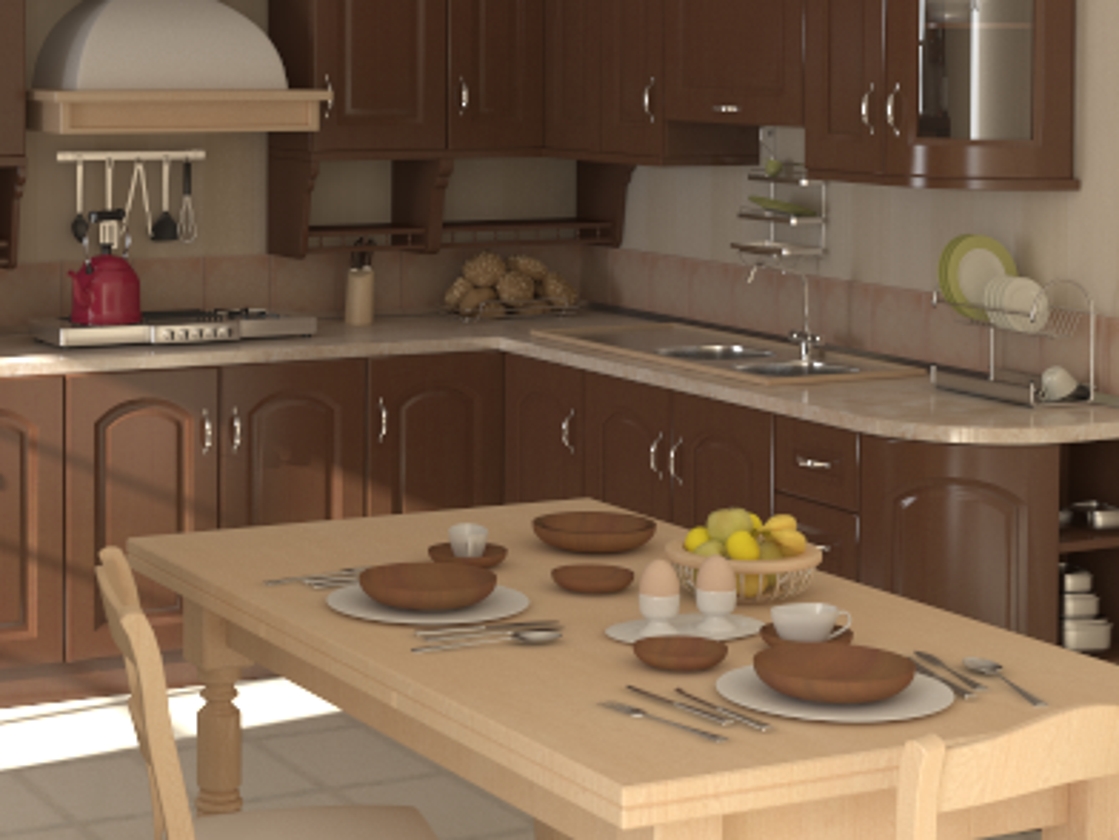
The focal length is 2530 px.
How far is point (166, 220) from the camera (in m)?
6.820
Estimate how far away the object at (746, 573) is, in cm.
381.5
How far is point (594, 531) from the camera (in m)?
4.142
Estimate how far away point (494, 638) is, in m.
3.474
